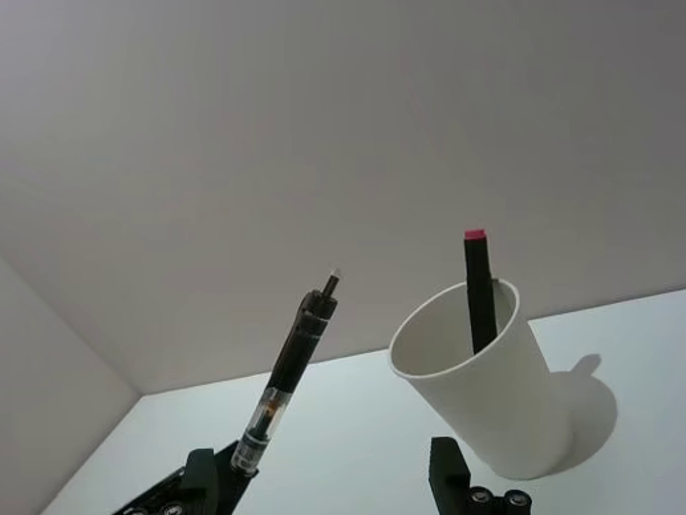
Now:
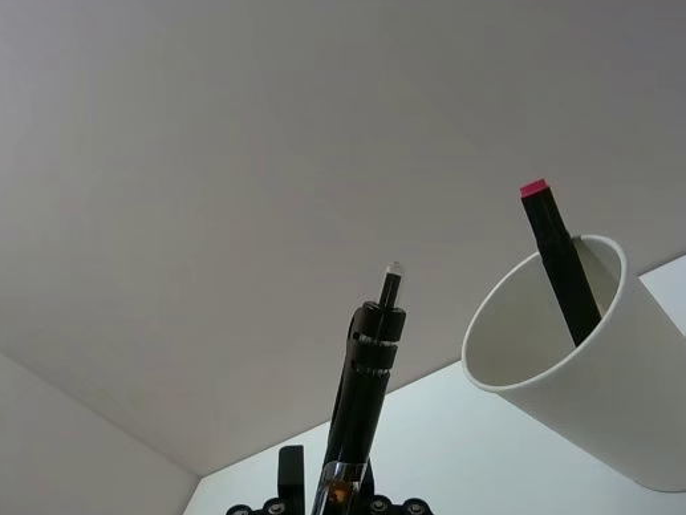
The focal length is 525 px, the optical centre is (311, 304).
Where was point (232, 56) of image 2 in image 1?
[270, 47]
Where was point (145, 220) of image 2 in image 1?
[153, 159]
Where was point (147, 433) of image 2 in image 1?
[101, 344]
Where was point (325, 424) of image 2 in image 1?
[266, 373]
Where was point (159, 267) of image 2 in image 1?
[155, 202]
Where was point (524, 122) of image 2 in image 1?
[490, 173]
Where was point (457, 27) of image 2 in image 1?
[456, 84]
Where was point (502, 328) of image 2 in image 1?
[426, 331]
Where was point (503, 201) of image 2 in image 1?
[459, 228]
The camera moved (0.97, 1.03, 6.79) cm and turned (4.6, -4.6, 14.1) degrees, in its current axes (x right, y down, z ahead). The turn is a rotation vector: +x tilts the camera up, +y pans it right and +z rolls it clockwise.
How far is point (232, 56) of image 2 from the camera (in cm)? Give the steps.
Match in image 1: (270, 47)
Lens distortion: small
Without the rotation = (270, 47) rotated by (-4.6, 4.6, -14.1) degrees = (259, 110)
Disparity in y = 110 − 56 = 54 px
Pixels from centre = 110 − 304 = -194 px
Depth = (focal length × move down − pixels from centre × move ahead) ÷ disparity = (525 × 1.03 − (-194) × 6.79) ÷ 54 = (540.75 − (-1317.26)) ÷ 54 = 1858.01 ÷ 54 = 34.4 cm
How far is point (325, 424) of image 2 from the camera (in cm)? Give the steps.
Match in image 1: (266, 373)
Lens distortion: small
Without the rotation = (266, 373) rotated by (-4.6, 4.6, -14.1) degrees = (331, 420)
Disparity in x = 331 − 325 = 6 px, too small to triangulate
Depth by eye ≈ 61.8 cm
